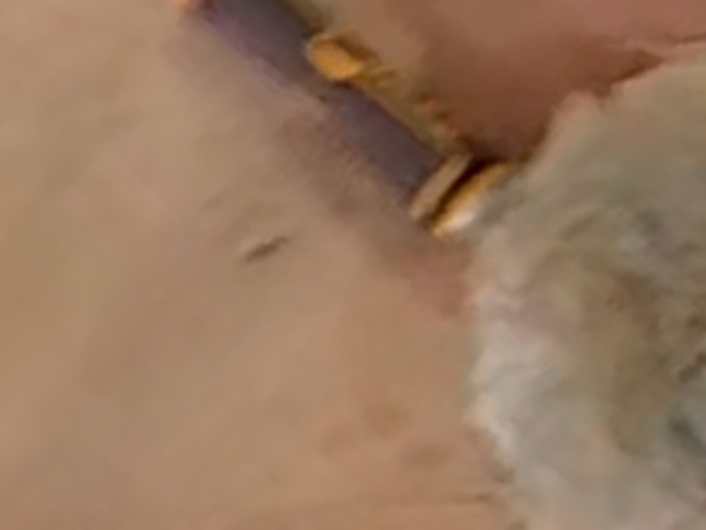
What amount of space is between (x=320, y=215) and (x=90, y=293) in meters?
0.083

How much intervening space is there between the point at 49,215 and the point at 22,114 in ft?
0.122

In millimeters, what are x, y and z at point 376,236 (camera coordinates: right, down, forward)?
(8, -9, 668)

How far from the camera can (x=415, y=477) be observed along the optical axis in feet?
2.157

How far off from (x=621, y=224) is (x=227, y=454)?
151mm

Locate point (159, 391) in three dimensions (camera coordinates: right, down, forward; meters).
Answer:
(-0.065, 0.042, 0.676)

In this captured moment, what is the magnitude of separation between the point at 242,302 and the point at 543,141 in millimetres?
115

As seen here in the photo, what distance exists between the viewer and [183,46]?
2.258ft

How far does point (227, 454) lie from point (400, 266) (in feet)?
0.278

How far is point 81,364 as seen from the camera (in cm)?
68.0

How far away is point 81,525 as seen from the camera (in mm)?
666

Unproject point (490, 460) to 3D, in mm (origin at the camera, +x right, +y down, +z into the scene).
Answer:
(45, 63, 650)

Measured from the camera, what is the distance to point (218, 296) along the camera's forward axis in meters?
0.678

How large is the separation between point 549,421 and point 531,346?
25mm

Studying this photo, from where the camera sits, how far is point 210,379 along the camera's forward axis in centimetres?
67.4

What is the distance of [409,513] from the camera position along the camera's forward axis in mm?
656

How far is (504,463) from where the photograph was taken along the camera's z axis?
64.7 centimetres

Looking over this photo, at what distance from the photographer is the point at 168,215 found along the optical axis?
0.685m
